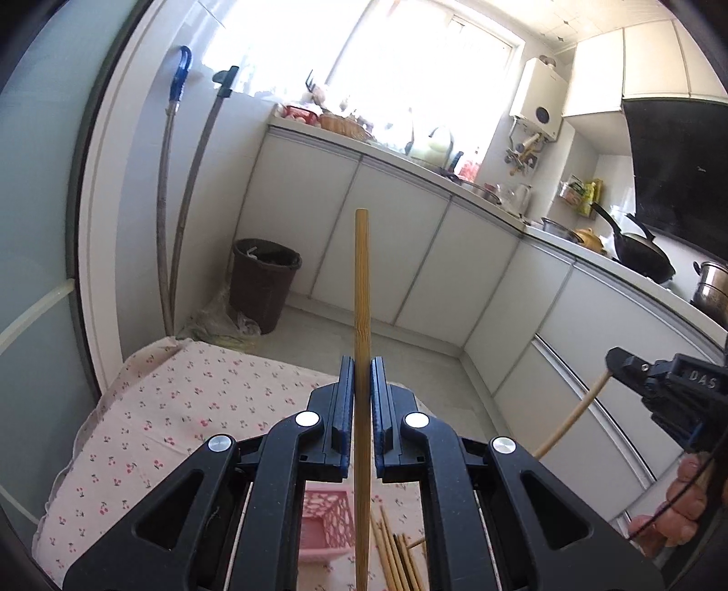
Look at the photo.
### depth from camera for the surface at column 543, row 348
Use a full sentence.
Relative to the camera, the surface at column 543, row 348 sits at a depth of 0.846m.

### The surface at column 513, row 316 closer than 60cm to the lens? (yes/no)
No.

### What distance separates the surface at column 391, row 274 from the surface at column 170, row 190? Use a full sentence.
The distance of the surface at column 391, row 274 from the surface at column 170, row 190 is about 0.905m.

